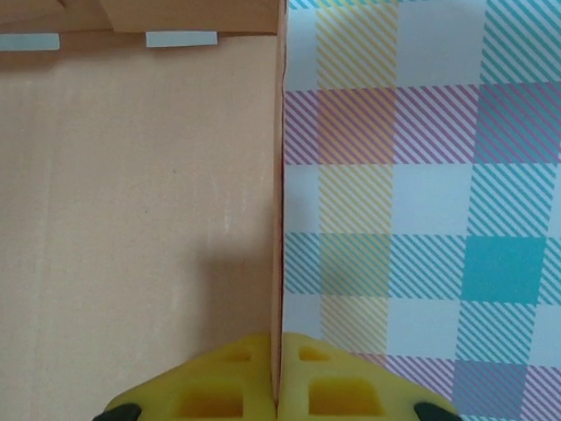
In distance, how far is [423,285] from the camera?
21.52 inches

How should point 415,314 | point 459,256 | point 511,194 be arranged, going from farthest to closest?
point 415,314
point 459,256
point 511,194

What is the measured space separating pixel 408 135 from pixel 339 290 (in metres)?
0.21

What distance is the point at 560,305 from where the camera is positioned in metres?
0.53

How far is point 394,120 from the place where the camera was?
1.596 ft

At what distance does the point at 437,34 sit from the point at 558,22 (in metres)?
0.12

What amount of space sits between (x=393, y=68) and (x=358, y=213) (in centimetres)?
17.3

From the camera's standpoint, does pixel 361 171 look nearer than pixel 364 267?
Yes

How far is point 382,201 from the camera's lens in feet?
1.70

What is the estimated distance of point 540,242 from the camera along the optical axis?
507 millimetres

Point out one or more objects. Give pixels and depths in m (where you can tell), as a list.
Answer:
- paper box (88, 205)
- plaid wall (448, 150): 0.488 m

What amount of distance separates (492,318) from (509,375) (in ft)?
0.29

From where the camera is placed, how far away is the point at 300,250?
1.822ft

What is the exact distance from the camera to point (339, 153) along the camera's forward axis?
507 mm

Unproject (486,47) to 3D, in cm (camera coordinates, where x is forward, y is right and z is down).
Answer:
(44.9, 21.6, -17.2)

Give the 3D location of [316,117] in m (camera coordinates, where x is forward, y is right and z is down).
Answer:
(0.497, 0.042, -0.108)

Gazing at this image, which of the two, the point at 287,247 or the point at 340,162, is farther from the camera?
the point at 287,247

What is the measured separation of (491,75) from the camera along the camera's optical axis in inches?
18.01
